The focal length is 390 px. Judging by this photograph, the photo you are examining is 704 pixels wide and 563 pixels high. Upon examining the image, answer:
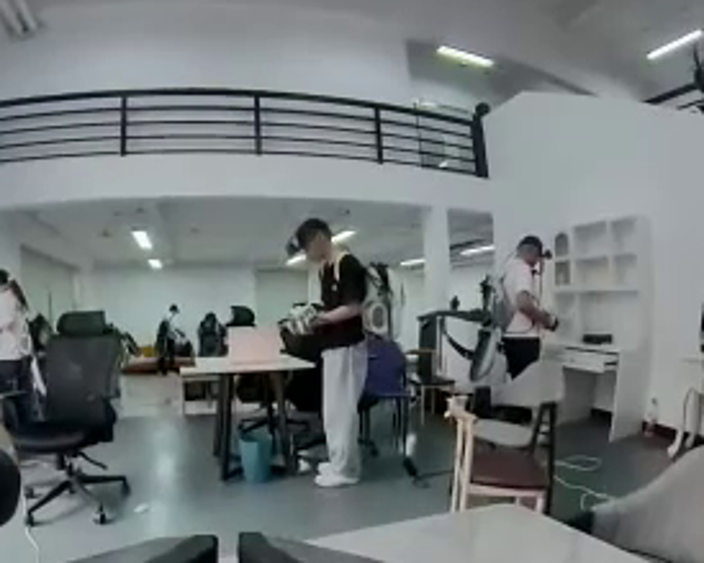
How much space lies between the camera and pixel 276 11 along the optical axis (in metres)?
4.328

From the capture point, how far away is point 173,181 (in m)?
3.553

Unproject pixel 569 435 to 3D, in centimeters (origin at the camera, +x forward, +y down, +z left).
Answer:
(325.0, 125.4, -196.9)

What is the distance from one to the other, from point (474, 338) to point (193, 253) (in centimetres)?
411.2

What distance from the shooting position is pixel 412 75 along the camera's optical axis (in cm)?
629.1

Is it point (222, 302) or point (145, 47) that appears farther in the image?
point (222, 302)

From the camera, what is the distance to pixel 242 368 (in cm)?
210.5

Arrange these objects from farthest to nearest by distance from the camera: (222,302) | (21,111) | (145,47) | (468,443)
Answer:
(222,302)
(145,47)
(21,111)
(468,443)

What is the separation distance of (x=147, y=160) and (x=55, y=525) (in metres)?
3.352

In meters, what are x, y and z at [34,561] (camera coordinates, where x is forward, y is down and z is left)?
(0.986, 1.172, 1.259)

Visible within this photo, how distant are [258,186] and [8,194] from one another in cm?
256.6

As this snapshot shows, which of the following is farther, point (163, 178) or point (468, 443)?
point (163, 178)

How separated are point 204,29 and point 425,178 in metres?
3.041

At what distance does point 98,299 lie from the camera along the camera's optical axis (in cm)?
532.4

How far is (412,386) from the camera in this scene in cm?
380.1

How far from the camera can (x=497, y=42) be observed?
5.507 meters

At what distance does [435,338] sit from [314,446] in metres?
1.752

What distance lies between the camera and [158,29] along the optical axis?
375.7 centimetres

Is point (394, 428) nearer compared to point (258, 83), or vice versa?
point (394, 428)

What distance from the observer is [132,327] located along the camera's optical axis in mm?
5503

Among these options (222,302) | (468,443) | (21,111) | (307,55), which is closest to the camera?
(468,443)

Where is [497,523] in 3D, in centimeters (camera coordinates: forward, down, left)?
(56.8, 37.1, -25.5)

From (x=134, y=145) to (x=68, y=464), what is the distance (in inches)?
128.78
